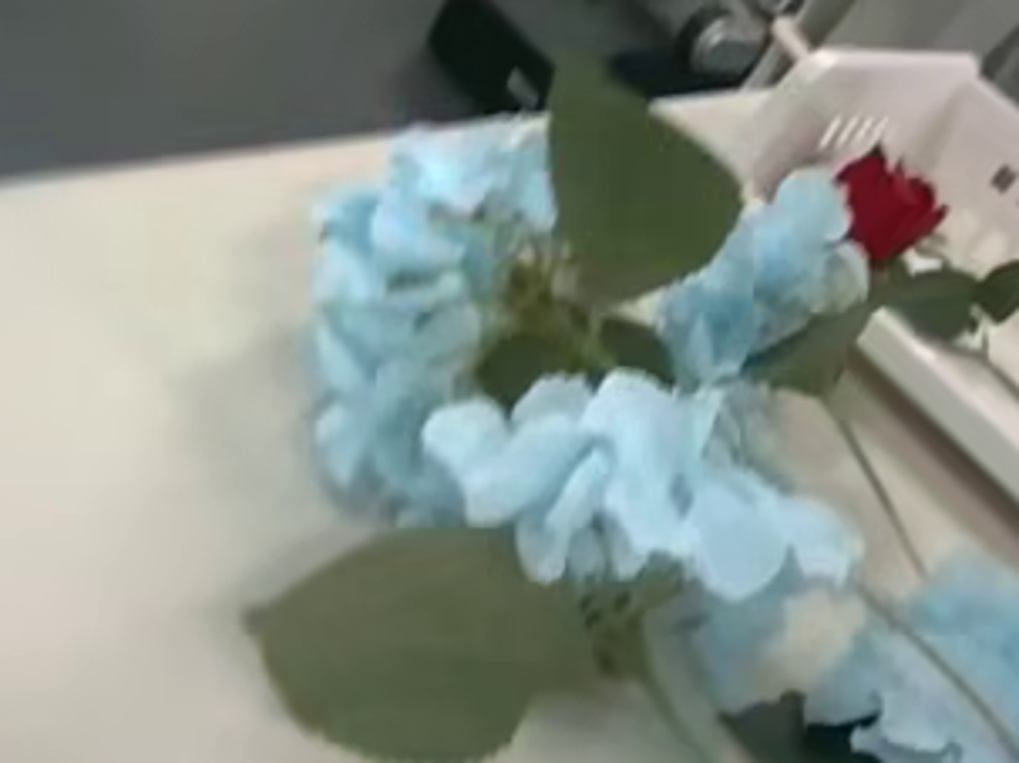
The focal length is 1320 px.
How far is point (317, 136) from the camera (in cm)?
218.5
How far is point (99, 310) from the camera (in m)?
0.472
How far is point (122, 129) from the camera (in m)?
1.941
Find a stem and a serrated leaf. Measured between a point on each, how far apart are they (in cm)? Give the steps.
Stem: pixel (704, 757), depth: about 45.0 cm
Serrated leaf: pixel (630, 203), depth: about 47.4 cm
Difference across the image: about 19.3 cm
Depth difference = 47.4 - 45.0 = 2.4 cm
Distance = sqrt(difference across the image^2 + depth difference^2) = sqrt(19.3^2 + 2.4^2) = 19.4 cm
